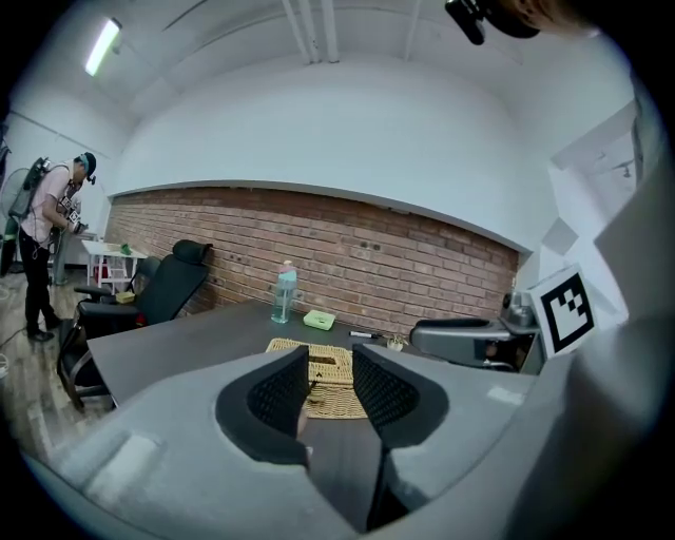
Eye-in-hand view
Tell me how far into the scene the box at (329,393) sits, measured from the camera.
24.1 centimeters.

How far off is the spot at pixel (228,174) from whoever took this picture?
81.0 centimeters.

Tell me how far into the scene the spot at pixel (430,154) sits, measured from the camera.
70.3 centimeters.

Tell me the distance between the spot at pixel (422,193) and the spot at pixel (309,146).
67.0 centimeters.

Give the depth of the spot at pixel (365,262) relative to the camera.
86.3 centimeters.

